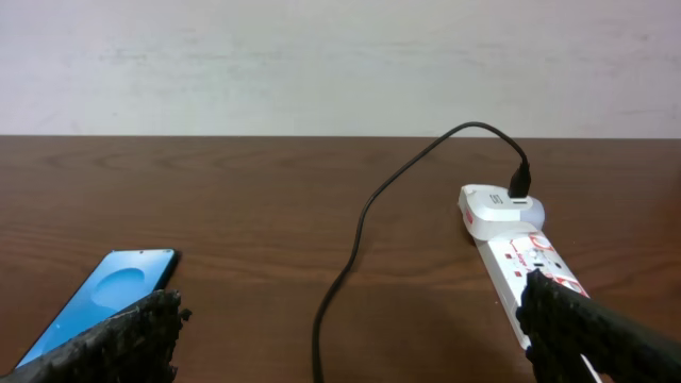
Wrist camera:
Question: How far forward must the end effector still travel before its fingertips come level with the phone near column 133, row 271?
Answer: 19 cm.

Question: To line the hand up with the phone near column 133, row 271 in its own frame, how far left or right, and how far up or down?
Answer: Left by 20 cm; down by 14 cm.

